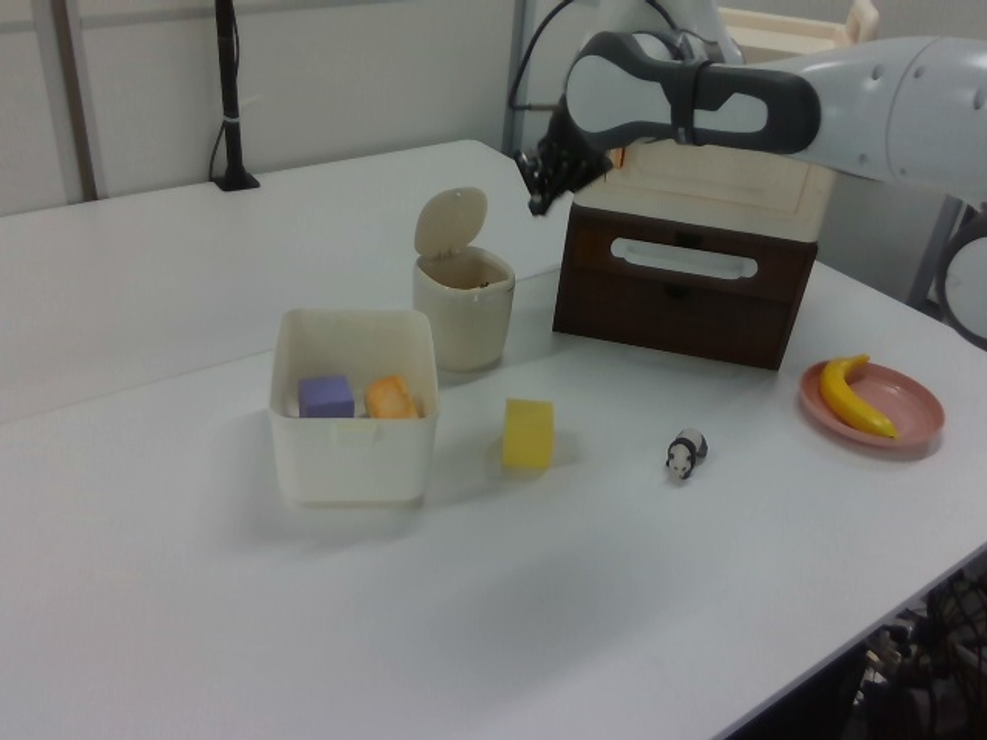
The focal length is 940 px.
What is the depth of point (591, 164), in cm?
108.4
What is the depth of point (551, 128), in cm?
103.9
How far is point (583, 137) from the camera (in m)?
1.01
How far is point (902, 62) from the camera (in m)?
0.68
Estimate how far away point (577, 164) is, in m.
1.07
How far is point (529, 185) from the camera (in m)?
1.08
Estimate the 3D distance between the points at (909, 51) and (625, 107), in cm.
22.8
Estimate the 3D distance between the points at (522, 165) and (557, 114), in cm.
6.8
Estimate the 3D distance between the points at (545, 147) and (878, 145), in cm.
43.5
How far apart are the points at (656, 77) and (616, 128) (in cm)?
6.2
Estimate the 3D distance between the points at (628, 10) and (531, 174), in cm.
22.7
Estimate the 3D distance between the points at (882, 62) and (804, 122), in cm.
6.7
